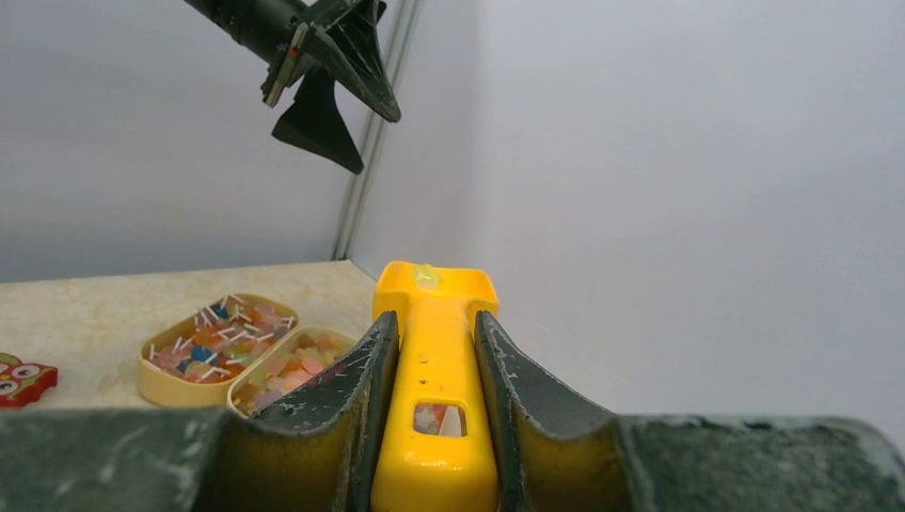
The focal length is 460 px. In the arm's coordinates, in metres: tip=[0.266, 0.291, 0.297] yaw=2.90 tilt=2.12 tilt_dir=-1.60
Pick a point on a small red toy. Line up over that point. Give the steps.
Small red toy: at (27, 378)
Where the gripper would land: (440, 323)
Gap right in the picture ≈ -0.292 m
Gap up in the picture ≈ 0.215 m, after correcting for the viewing angle (in raw pixels, the point is below the landing spot)
Picture right, in the arm's axes = (cos(yaw), sin(yaw)) = (cos(2.90), sin(2.90)) = (-0.971, 0.239)
Picture up, in the arm's axes = (-sin(yaw), cos(yaw)) = (-0.239, -0.971)
Move = gap right × picture right + gap up × picture up = -0.292 × (-0.971, 0.239) + 0.215 × (-0.239, -0.971) = (0.232, -0.279) m
Target = tip + move = (0.266, 0.291) + (0.232, -0.279) = (0.498, 0.012) m
Length of the move = √(0.232² + (-0.279)²) = 0.363 m
Lined up before the move (within 0.02 m)? 0.363 ≥ 0.02, so no
